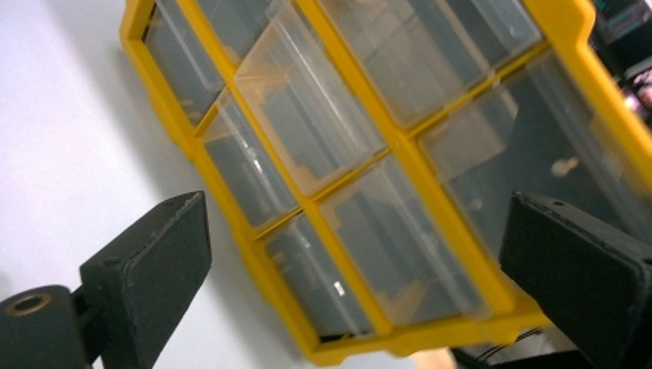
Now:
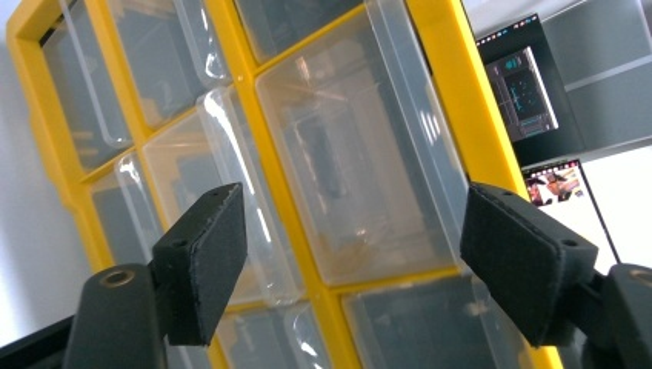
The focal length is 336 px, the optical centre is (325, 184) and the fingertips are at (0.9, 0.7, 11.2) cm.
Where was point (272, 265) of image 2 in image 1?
[358, 130]
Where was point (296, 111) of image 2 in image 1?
out of view
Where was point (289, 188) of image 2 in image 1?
[354, 59]
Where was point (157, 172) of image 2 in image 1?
[248, 97]
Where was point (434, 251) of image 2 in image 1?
[485, 59]
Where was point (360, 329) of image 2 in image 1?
[438, 159]
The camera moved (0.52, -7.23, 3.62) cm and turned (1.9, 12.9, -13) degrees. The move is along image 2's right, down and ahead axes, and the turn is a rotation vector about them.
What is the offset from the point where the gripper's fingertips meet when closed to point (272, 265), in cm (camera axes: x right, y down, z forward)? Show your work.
Match in image 1: (358, 130)
Lens distortion: small
With the camera's turn undone = (358, 130) rotated by (-1.9, -12.9, 13) degrees = (293, 142)
Shift in y = 142 − 265 = -123 px
Pixels from centre = 142 − 184 = -42 px
Depth = (focal length × move down − pixels from centre × move ahead) / shift = (336 × (-7.23) − (-42) × 3.62) / (-123) = (-2429.28 − (-152.04)) / (-123) = -2277.24 / (-123) = 18.5 cm
Right of the camera = (x − centre x) × depth / focal length = (272 − 325) × 18.5 / 336 = -2.9 cm
Down from the camera = (y − centre y) × depth / focal length = (265 − 184) × 18.5 / 336 = 4.5 cm
From the fingertips = (right, down, depth) − fingertips = (-2.9, 4.5, 18.5) − (0.9, 0.7, 11.2) = (-3.8, 3.8, 7.3) cm
Between the fingers? no
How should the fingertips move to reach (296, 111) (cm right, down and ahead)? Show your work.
Match in image 1: out of view, so can't triangulate
Depth by eye ≈ 16.8 cm
Right of the camera = (x − centre x) × depth / focal length = (296 − 325) × 16.8 / 336 = -1.5 cm
Down from the camera = (y − centre y) × depth / focal length = (111 − 184) × 16.8 / 336 = -3.7 cm
From the fingertips = (right, down, depth) − fingertips = (-1.5, -3.7, 16.8) − (0.9, 0.7, 11.2) = (-2.4, -4.4, 5.6) cm
Between the fingers? no
